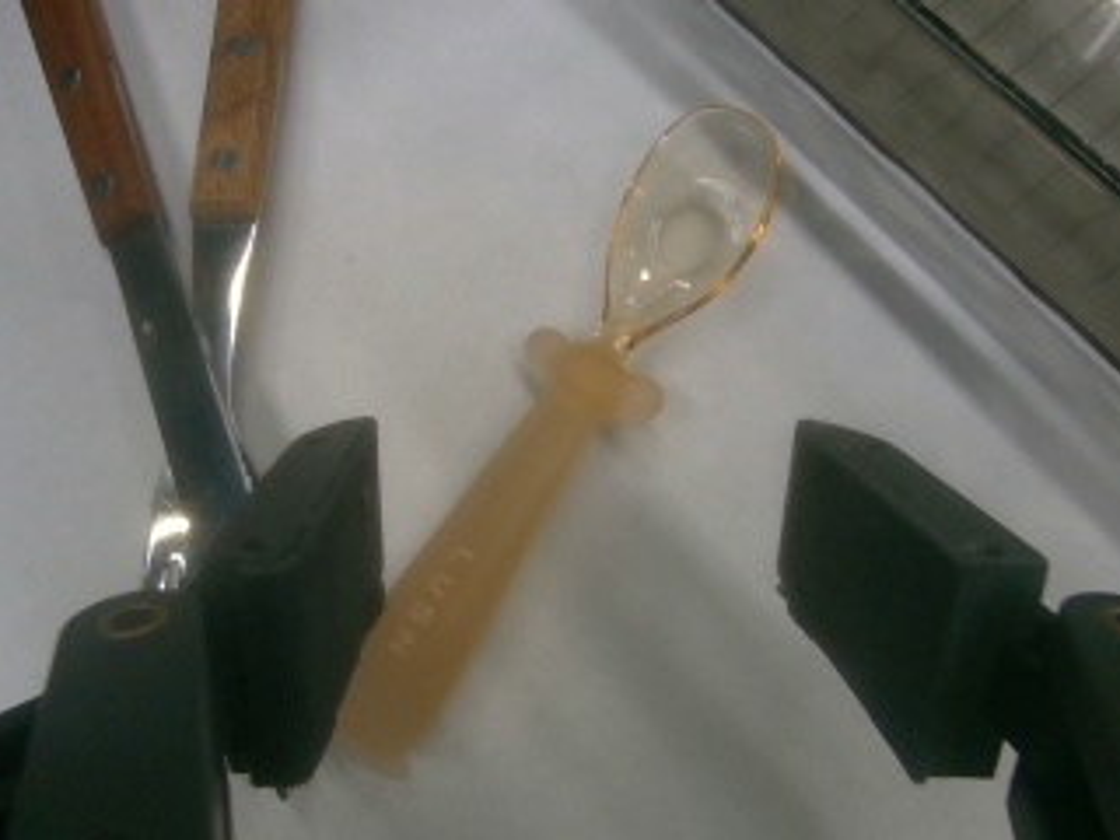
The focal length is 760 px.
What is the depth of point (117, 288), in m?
0.155
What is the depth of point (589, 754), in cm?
13.0
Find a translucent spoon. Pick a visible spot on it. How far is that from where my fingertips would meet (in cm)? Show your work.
Where the fingertips would meet: at (573, 464), depth ≈ 11.2 cm
Translucent spoon: at (701, 190), depth ≈ 15.3 cm
Ahead = object depth − fingertip depth = 15.3 − 11.2 = 4.1 cm
Right of the fingertips ≈ 2.9 cm
Down from the fingertips ≈ -5.3 cm
Total distance = √(ahead² + right² + down²) = √(4.1² + 2.9² + (-5.3)²) = 7.3 cm
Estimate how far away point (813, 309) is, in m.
0.147
